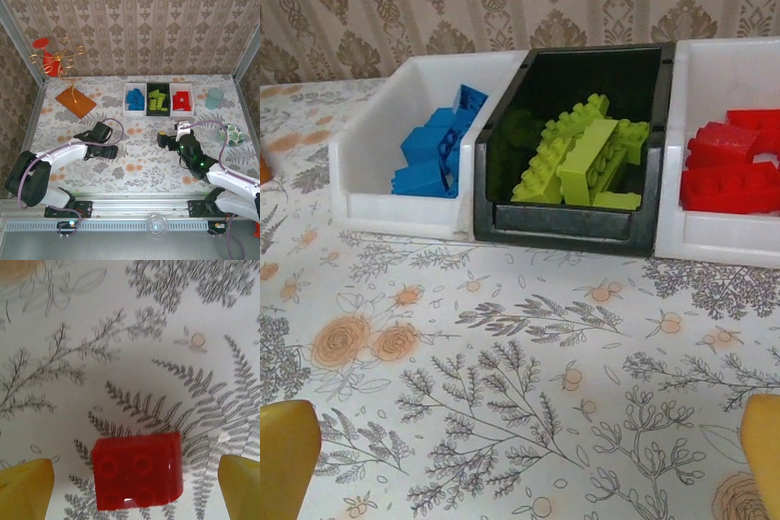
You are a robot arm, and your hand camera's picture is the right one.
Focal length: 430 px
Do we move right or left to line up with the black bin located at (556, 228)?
Right.
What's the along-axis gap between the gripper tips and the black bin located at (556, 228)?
191 millimetres.
